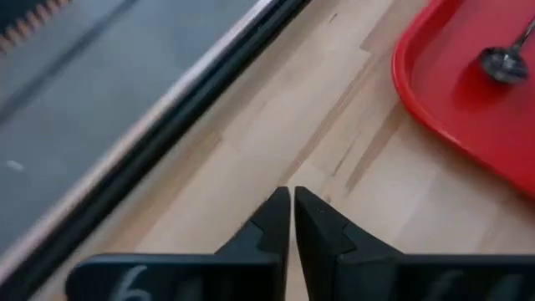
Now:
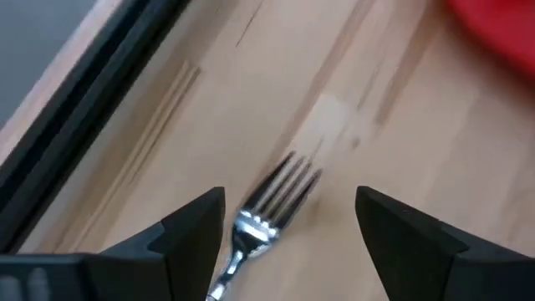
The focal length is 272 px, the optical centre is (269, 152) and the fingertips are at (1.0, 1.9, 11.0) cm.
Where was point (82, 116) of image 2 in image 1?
[141, 160]
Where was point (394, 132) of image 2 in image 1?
[361, 196]
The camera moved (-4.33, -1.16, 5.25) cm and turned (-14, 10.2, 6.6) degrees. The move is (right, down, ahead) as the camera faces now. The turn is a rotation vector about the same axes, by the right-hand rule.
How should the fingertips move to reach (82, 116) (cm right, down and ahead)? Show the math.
Same point in image 1: (141, 160)
Lens distortion: small, but the shift is too small to rely on once the turn is undone
Depth ≈ 14.0 cm
Right of the camera ≈ -9.8 cm
Down from the camera ≈ -1.9 cm
Offset = (right, down, depth) - fingertips = (-9.8, -1.9, 14.0) - (1.0, 1.9, 11.0) = (-10.8, -3.8, 3.0) cm
Would the fingertips close on that exact spot? no
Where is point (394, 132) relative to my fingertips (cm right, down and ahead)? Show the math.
Same point in image 1: (361, 196)
Lens distortion: small
With the camera's turn undone = (361, 196) rotated by (14, -10.2, -6.6) degrees = (310, 121)
Shift in x = 310 - 394 = -84 px
Pixels from centre = 310 - 269 = 41 px
Depth = (focal length · move right - pixels from centre · move ahead) / shift = (272 · (-4.33) - 41 · 5.25) / (-84) = (-1177.76 - 215.25) / (-84) = -1393.01 / (-84) = 16.6 cm
Right of the camera = (x - centre x) · depth / focal length = (394 - 269) · 16.6 / 272 = 7.6 cm
Down from the camera = (y - centre y) · depth / focal length = (132 - 152) · 16.6 / 272 = -1.2 cm
Offset = (right, down, depth) - fingertips = (7.6, -1.2, 16.6) - (1.0, 1.9, 11.0) = (6.6, -3.1, 5.6) cm
Would the fingertips close on that exact spot? no
